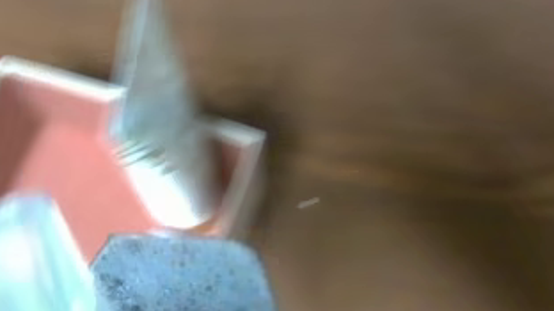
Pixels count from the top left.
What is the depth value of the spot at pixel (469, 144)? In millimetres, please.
445mm
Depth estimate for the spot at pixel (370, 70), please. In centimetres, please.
47.0cm
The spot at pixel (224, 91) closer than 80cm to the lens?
yes
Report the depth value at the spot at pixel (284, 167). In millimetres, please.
438mm
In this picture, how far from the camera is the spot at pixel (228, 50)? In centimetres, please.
47.8cm
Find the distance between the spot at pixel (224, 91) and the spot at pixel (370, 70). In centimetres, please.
11.2cm
